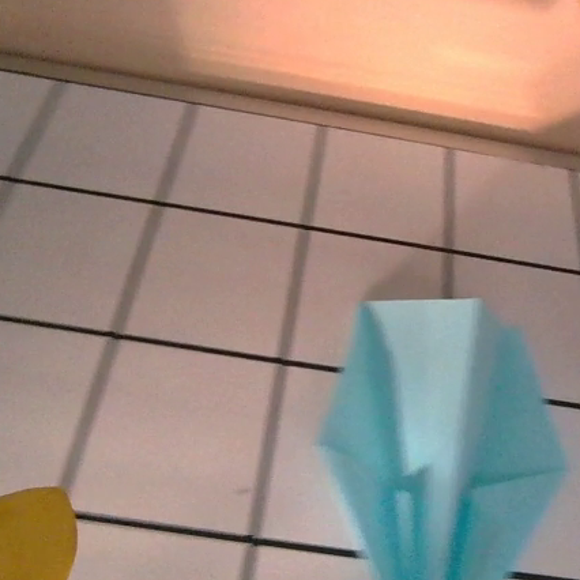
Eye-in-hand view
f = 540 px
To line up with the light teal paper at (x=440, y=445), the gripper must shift right.
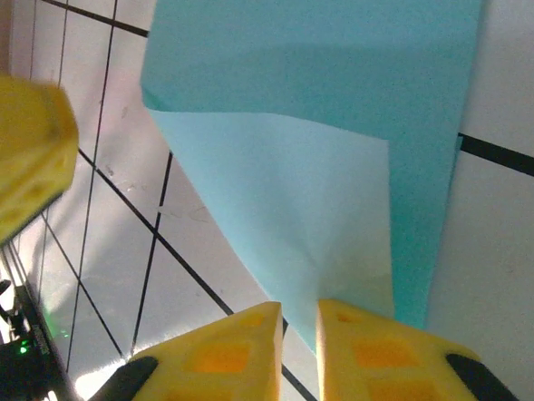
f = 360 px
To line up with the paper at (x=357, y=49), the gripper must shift right.
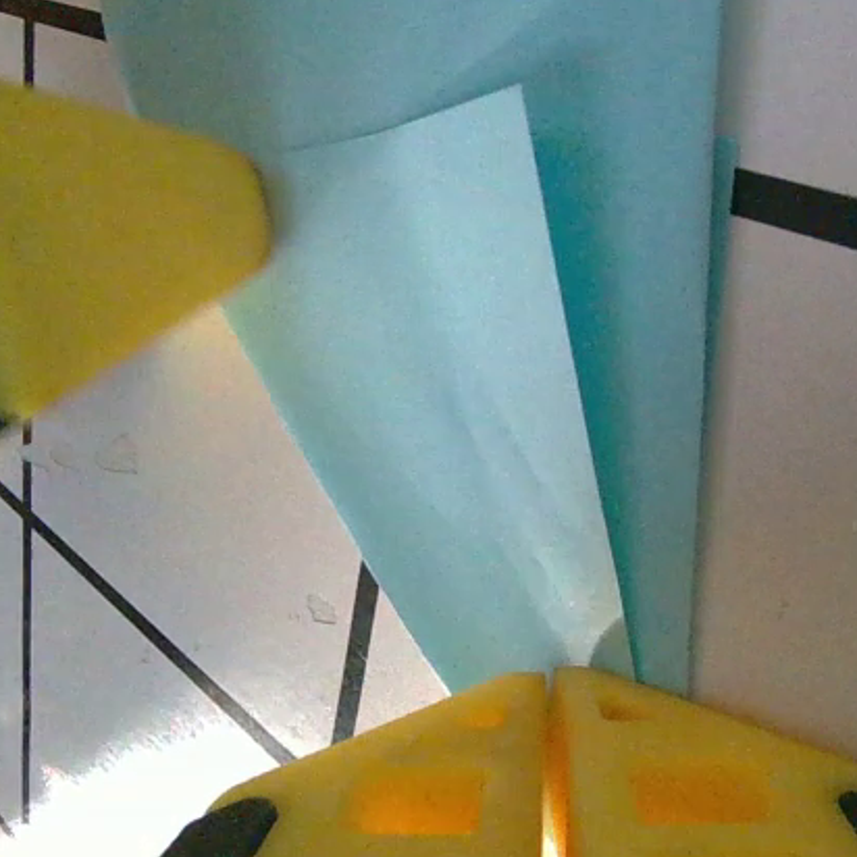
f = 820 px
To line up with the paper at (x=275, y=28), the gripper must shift left.
